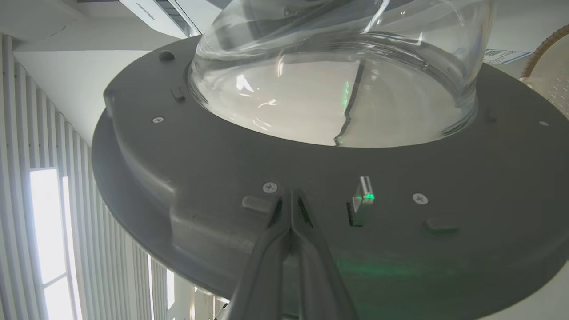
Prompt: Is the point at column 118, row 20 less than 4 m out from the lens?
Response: yes

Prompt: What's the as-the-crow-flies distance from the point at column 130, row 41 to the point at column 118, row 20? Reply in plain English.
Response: 0.36 m or so.

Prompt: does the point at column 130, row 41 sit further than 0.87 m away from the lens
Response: yes

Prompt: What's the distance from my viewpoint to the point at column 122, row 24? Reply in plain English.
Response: Estimated at 1.85 m.

